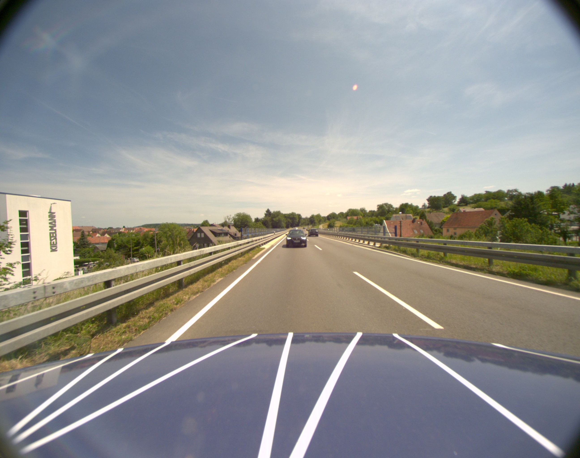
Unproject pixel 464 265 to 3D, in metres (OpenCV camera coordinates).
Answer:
(6.93, 1.37, 8.12)

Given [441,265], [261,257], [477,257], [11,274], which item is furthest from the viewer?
[261,257]

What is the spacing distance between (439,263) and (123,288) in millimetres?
10935

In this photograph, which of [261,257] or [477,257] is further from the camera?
[261,257]

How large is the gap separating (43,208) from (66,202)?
3.76 meters

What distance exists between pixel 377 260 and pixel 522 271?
508 cm

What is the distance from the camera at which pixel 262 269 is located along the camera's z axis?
8.52m

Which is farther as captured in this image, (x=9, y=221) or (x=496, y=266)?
(x=9, y=221)

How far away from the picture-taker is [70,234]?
126 ft

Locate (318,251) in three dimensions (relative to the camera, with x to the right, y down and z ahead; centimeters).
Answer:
(202, 147, 1522)

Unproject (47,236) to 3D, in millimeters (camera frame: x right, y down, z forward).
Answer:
(-41497, 965, 34671)

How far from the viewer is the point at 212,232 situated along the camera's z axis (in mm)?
60713

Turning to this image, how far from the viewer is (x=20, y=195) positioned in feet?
103

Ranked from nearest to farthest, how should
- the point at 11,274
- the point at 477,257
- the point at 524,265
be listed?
the point at 11,274 < the point at 524,265 < the point at 477,257

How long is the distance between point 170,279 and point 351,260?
28.1ft

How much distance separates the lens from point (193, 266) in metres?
6.19

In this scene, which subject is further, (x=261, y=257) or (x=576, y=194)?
(x=576, y=194)

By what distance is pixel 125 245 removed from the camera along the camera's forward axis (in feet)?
234

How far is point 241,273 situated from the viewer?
7751 millimetres

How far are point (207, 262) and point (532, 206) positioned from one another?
93817 mm

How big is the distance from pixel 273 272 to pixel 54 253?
49.2 meters

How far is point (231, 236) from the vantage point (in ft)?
222

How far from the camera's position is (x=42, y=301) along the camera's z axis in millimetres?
2416
